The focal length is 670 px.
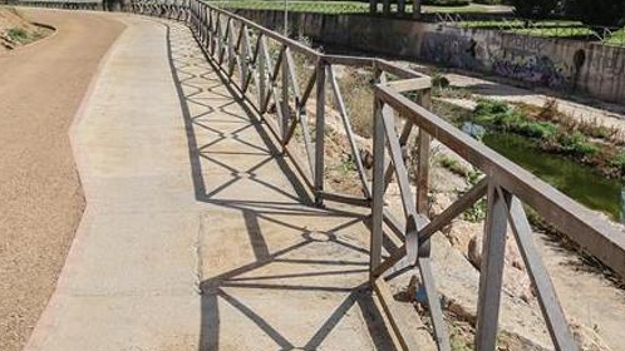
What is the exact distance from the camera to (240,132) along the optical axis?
27.9ft

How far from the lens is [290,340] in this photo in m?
3.66

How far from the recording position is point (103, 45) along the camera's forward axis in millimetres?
19615

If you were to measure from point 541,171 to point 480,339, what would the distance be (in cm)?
1803

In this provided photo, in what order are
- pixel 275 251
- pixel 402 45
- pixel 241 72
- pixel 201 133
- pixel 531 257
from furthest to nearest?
pixel 402 45 → pixel 241 72 → pixel 201 133 → pixel 275 251 → pixel 531 257

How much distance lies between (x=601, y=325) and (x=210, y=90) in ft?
23.5

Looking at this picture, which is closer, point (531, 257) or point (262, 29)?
point (531, 257)

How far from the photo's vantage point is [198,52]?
18144 mm

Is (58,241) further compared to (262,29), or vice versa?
(262,29)

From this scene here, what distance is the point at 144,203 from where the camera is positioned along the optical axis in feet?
19.2

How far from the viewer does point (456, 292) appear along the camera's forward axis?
170 inches

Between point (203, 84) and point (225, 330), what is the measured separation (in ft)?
29.8

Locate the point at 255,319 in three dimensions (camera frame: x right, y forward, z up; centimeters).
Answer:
(-33, 387, -84)

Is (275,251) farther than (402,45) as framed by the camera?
No

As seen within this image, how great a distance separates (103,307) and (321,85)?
2770mm

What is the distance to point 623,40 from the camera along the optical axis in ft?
105

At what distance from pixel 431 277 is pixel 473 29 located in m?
34.8

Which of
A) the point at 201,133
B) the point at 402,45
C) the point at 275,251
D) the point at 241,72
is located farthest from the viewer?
the point at 402,45

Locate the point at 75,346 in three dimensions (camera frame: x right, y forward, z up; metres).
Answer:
(-1.30, 3.61, -0.94)

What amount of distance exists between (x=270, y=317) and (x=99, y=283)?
1.23m

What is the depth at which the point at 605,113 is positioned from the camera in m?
25.5

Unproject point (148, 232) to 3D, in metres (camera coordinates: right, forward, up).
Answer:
(-1.28, 5.18, -0.45)

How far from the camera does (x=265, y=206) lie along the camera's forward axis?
5777 millimetres
